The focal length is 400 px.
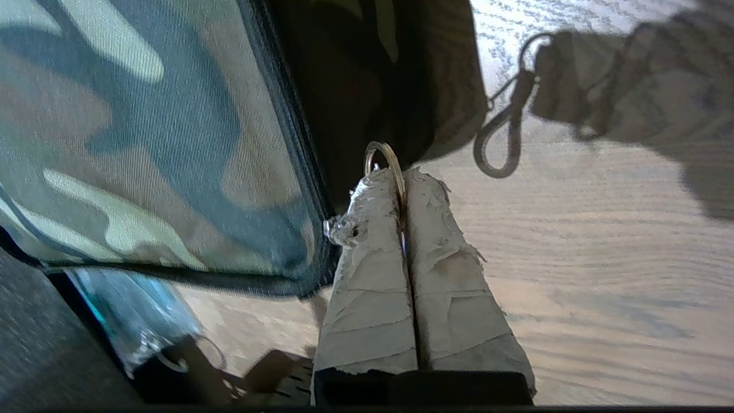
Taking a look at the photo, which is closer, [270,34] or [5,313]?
[270,34]

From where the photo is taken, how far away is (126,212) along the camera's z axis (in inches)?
9.06

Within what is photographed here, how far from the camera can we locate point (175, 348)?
819mm

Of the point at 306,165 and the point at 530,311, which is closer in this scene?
the point at 306,165

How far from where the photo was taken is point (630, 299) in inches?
12.50

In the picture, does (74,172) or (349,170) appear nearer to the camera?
(349,170)

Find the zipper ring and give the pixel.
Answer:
[382,158]

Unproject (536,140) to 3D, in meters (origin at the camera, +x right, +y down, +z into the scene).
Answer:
(0.122, -0.047, 0.283)

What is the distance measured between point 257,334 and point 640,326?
51.3 cm

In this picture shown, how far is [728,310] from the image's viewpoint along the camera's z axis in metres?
0.288

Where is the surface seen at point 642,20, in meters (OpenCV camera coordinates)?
(0.157, -0.106, 0.223)

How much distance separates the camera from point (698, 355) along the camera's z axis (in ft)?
1.044

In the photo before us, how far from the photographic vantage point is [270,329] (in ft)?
1.959

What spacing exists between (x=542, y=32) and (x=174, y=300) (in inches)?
26.21

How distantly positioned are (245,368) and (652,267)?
2.190 ft

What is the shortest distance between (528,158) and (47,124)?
0.998 ft

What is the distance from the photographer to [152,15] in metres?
0.144

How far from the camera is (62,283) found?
0.633 metres
